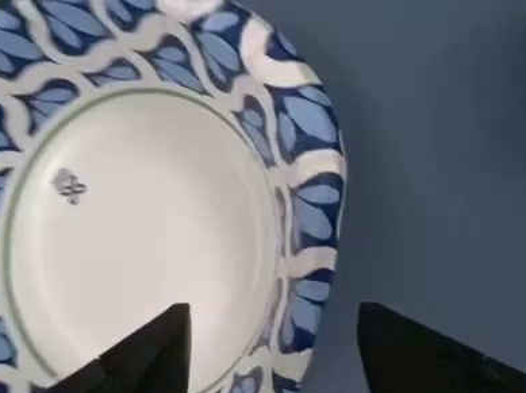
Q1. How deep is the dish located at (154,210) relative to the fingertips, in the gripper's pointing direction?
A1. 8.0 centimeters

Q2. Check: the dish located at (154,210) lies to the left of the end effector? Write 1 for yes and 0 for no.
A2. 1

